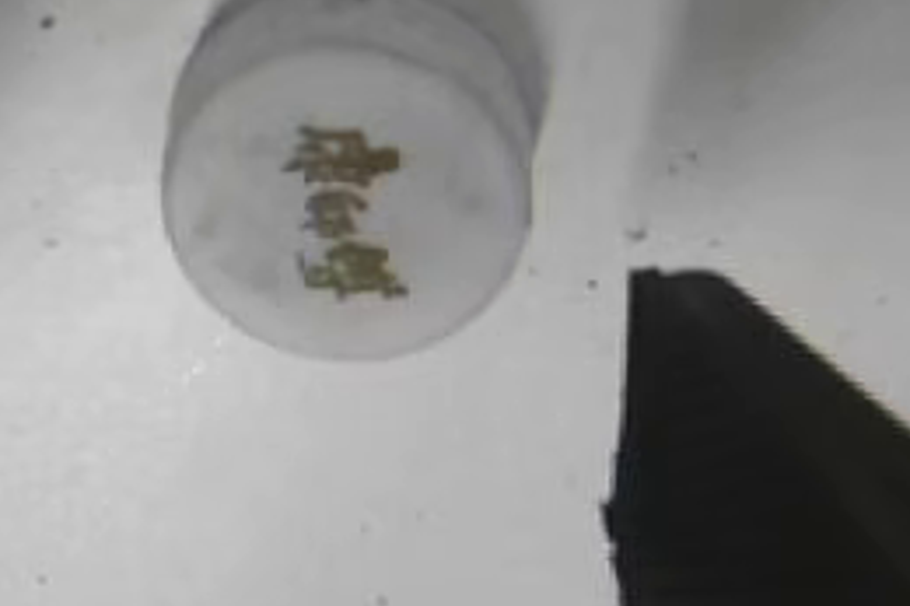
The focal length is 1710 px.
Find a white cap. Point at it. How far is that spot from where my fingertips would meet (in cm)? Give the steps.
Where the fingertips would meet: pixel (212, 408), depth ≈ 12.1 cm
White cap: pixel (348, 155), depth ≈ 12.9 cm
Ahead = object depth − fingertip depth = 12.9 − 12.1 = 0.8 cm
Right of the fingertips ≈ 1.0 cm
Down from the fingertips ≈ -1.7 cm
Straight-line distance = √(ahead² + right² + down²) = √(0.8² + 1.0² + (-1.7)²) = 2.1 cm
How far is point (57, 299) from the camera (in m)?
0.153
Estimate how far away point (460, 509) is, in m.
0.157
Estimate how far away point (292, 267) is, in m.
0.134
